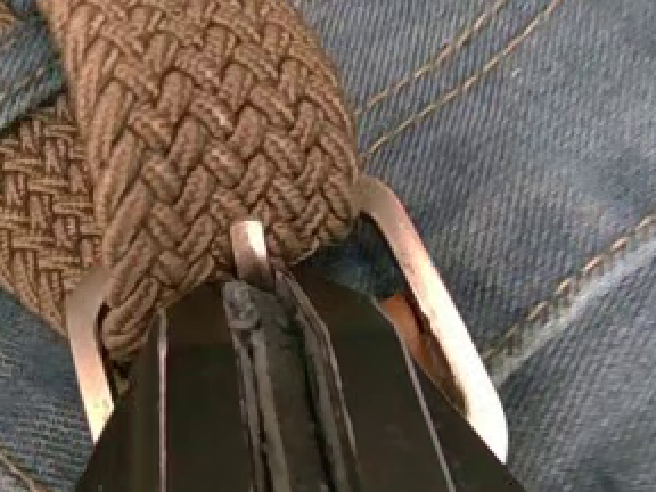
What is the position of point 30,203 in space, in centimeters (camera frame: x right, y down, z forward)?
(-3.5, -0.5, 10.3)

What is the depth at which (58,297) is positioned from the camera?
3.93 inches

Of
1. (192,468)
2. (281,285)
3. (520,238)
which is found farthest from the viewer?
(520,238)

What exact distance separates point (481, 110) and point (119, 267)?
0.057 metres

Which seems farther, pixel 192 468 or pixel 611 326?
pixel 611 326

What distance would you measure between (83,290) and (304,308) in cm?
2.8

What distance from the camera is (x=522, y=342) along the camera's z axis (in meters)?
0.106

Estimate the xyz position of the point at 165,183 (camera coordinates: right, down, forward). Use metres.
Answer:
(-0.016, -0.006, 0.087)

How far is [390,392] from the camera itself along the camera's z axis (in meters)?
0.070

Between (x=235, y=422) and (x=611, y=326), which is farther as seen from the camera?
(x=611, y=326)

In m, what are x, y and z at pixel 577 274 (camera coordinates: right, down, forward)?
(0.029, 0.003, 0.108)

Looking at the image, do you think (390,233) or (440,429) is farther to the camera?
(390,233)

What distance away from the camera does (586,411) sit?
4.08 inches

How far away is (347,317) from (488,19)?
0.224 ft

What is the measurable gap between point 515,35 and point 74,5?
6.3 centimetres

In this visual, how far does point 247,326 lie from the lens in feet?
0.247

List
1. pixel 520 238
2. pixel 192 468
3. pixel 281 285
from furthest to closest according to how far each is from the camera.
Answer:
pixel 520 238, pixel 281 285, pixel 192 468

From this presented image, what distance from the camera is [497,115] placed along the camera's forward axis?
0.398 feet

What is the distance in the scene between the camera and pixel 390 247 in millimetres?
97

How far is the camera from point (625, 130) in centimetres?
11.8

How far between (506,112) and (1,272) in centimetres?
6.8

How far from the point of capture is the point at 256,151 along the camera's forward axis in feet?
0.299
